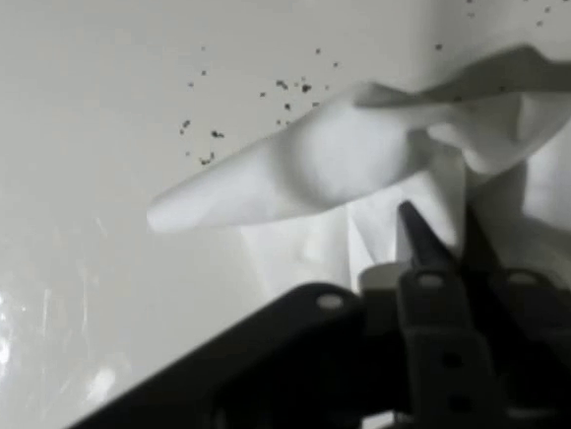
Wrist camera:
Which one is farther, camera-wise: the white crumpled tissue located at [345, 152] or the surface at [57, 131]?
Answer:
the surface at [57, 131]
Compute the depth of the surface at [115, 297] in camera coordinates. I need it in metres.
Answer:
0.193 m
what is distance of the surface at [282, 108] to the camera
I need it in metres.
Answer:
0.179 m
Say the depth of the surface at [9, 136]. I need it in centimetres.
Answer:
19.5 cm
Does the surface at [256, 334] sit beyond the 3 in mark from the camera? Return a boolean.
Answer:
true
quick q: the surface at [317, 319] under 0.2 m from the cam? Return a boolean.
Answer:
true
